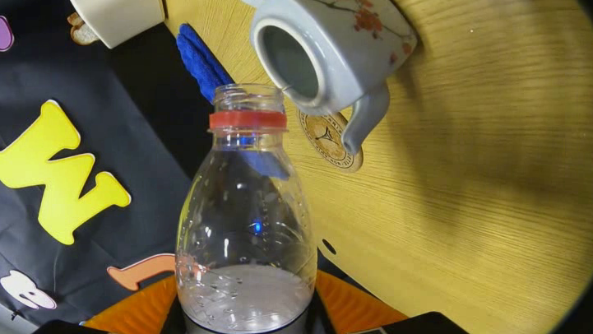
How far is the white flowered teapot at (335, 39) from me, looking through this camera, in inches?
3 in
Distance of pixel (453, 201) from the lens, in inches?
7 in
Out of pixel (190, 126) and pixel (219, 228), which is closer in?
Pixel (219, 228)
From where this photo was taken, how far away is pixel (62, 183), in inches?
17 in
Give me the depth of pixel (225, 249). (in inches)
3 in
